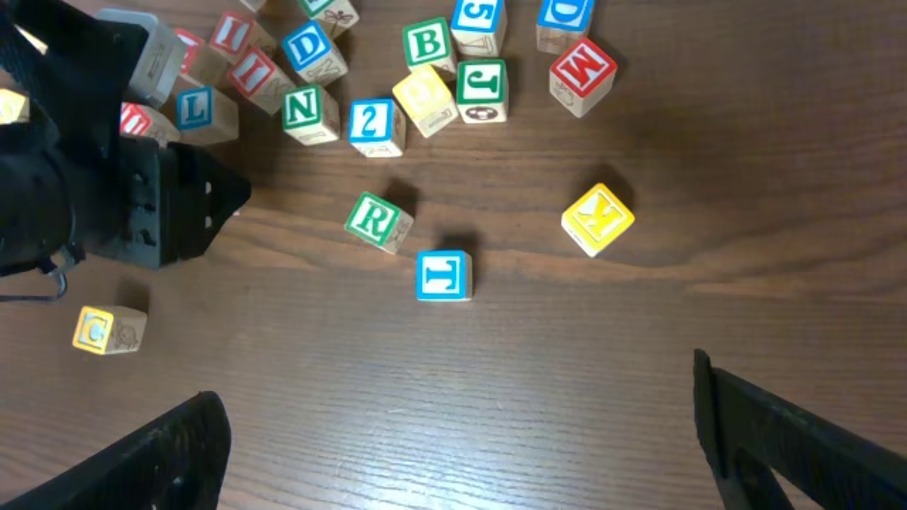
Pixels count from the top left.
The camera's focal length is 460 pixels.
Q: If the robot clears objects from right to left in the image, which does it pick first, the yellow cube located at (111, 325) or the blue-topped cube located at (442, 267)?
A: the blue-topped cube
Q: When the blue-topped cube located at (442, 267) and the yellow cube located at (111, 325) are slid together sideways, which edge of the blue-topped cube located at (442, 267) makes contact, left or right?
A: left
